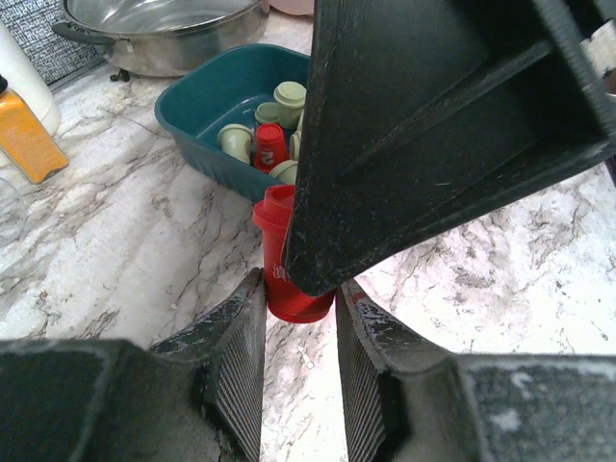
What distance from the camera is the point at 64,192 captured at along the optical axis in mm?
380

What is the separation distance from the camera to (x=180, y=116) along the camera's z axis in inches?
15.24

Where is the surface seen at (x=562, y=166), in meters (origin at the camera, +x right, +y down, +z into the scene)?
(0.051, -0.013, 0.074)

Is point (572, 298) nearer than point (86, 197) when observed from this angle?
Yes

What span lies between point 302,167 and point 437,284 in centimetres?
24.5

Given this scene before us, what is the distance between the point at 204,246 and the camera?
334mm

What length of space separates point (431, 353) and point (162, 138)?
0.42m

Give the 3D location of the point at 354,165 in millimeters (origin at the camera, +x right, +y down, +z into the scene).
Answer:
(11, -16, 90)

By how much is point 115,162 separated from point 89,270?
0.448 feet

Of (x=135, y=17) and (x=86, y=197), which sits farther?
(x=135, y=17)

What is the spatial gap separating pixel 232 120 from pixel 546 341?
1.206 ft

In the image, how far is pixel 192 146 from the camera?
333 millimetres

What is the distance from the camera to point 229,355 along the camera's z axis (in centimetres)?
7.2

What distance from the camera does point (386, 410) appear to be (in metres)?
0.06

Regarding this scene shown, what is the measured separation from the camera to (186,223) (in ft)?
1.15

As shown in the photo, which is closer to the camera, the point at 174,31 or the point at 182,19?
the point at 174,31

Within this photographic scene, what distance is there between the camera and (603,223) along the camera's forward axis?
0.33m

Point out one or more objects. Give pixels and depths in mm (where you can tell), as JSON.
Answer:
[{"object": "amber bottle", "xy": [23, 141], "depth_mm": 353}, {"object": "storage basket", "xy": [208, 101], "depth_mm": 410}, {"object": "steel pan", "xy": [154, 29]}, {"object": "red capsule", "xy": [275, 252]}]
